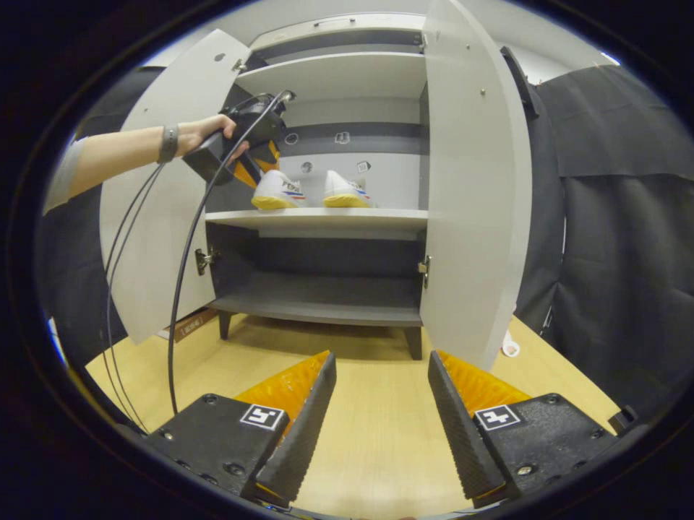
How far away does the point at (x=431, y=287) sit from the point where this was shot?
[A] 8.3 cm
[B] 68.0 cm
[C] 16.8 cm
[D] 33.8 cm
[D] 33.8 cm
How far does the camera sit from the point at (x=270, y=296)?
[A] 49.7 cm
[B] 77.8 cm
[A] 49.7 cm
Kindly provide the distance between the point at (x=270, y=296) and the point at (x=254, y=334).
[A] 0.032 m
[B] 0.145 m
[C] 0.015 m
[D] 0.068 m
[B] 0.145 m
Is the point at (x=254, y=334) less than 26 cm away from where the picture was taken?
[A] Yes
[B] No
[B] No
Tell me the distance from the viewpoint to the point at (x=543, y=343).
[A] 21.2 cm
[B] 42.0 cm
[B] 42.0 cm
